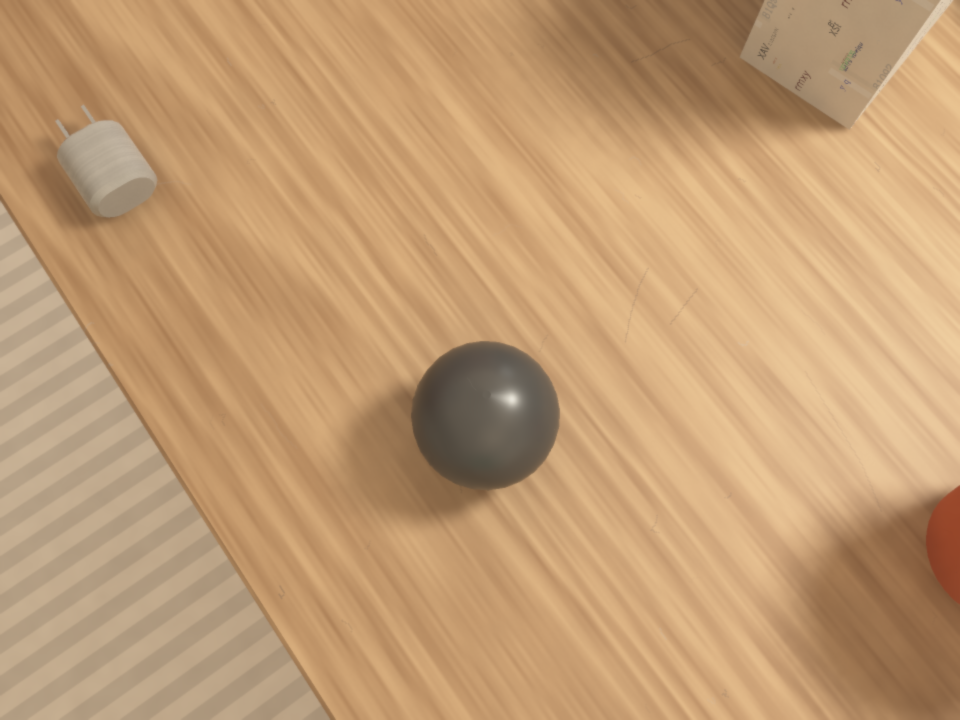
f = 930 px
How far does pixel (190, 570) sit from the charger at (106, 167)? About 0.934 m apart.
From where this photo was taken, how far away is the ball at (485, 415)? Estimated at 0.328 m.
The charger at (106, 167) is how far from the camera? I'd estimate 0.393 m.
